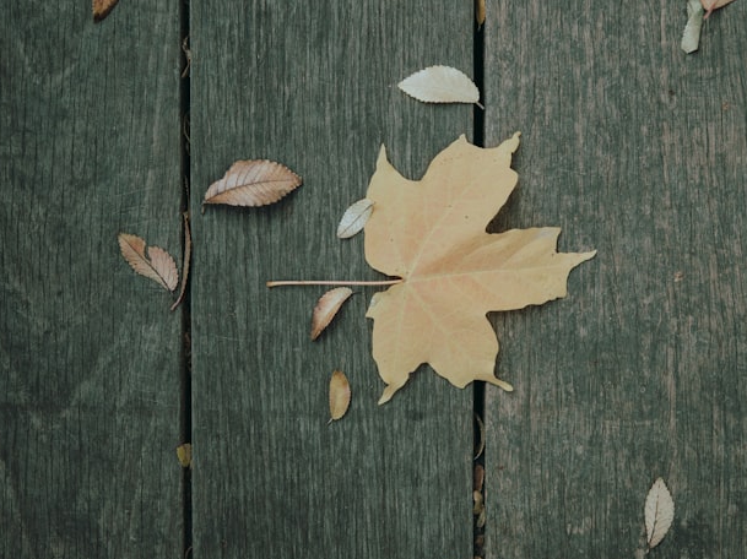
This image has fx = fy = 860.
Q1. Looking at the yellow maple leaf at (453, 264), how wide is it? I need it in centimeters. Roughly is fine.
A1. ~12 centimeters

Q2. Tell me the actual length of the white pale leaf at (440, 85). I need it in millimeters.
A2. ~36 millimeters

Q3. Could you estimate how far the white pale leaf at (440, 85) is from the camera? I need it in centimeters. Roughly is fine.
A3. ~39 centimeters

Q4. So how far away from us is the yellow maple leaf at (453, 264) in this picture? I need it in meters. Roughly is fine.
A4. ~0.38 meters

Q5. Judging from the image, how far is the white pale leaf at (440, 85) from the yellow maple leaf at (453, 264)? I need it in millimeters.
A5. ~83 millimeters

